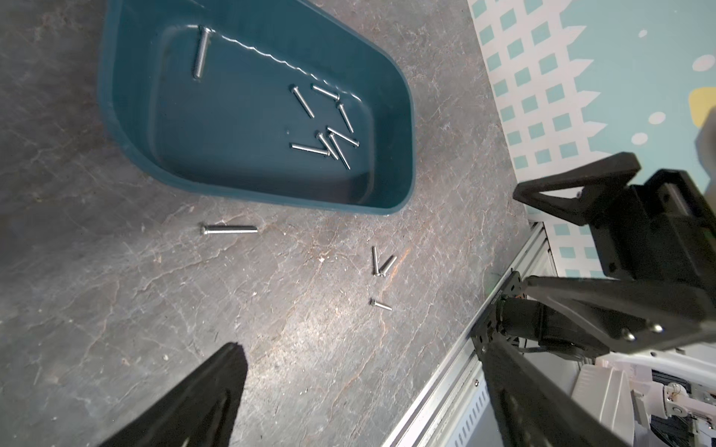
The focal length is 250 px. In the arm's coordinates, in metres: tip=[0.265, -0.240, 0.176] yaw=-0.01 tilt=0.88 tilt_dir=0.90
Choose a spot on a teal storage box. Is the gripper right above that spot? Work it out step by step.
Teal storage box: pixel (404, 127)
Going straight down, the gripper lands at: (254, 307)
Error right in the picture ≈ 0.135 m
Error up in the picture ≈ 0.177 m
Picture right, in the arm's axes = (cos(yaw), sin(yaw)) = (cos(-0.01), sin(-0.01)) = (1.000, -0.010)
Picture up, in the arm's axes = (-sin(yaw), cos(yaw)) = (0.010, 1.000)
Move = error right × picture right + error up × picture up = 0.135 × (1.000, -0.010) + 0.177 × (0.010, 1.000) = (0.137, 0.176) m
Target = tip + move = (0.265, -0.240) + (0.137, 0.176) = (0.402, -0.064) m
Distance to move = √(0.137² + 0.176²) = 0.223 m
Lined up (within 0.02 m)? 0.223 ≥ 0.02, so no
